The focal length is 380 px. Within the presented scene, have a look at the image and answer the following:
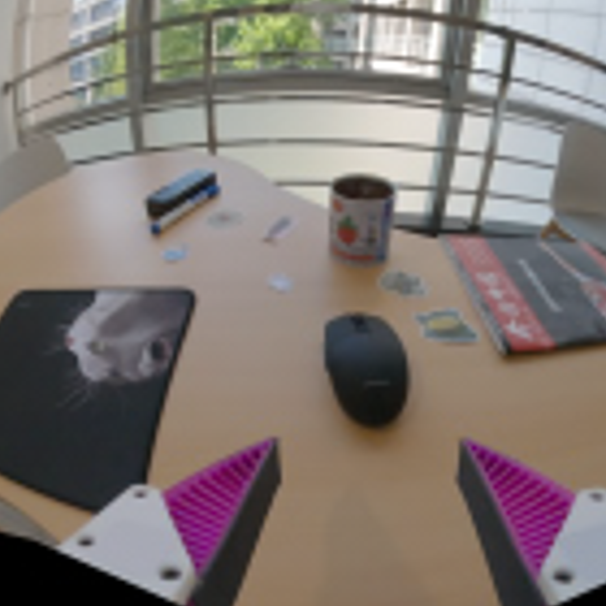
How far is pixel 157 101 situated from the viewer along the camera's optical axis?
1.57 meters

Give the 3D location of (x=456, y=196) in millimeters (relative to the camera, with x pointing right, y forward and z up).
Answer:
(757, 1744, 542)

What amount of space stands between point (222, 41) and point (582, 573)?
1.82m

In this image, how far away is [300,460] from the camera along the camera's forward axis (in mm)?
253

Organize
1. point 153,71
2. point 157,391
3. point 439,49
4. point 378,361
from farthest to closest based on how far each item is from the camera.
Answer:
1. point 153,71
2. point 439,49
3. point 157,391
4. point 378,361

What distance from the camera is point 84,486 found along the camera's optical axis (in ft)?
0.74

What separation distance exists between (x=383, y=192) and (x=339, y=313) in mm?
156

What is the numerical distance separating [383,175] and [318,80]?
1.853ft

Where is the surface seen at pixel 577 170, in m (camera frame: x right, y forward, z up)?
(1.044, 1.123, 0.531)

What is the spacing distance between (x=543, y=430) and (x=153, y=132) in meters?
1.96

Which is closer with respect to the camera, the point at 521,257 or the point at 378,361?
the point at 378,361

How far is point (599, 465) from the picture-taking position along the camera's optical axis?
0.22 metres

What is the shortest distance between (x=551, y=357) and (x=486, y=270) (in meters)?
0.14

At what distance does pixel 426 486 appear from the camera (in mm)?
231

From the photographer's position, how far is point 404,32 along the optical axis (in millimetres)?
1293

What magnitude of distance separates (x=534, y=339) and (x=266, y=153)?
1.60 metres

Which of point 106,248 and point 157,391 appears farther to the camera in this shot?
point 106,248

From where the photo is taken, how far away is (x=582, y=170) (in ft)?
3.69

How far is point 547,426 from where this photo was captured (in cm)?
25.4

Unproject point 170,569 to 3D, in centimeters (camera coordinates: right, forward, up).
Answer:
(-3.5, 6.9, -6.3)

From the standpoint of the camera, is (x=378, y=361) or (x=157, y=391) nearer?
(x=378, y=361)

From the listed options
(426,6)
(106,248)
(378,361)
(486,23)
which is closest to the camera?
(378,361)

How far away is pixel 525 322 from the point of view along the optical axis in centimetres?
34.1
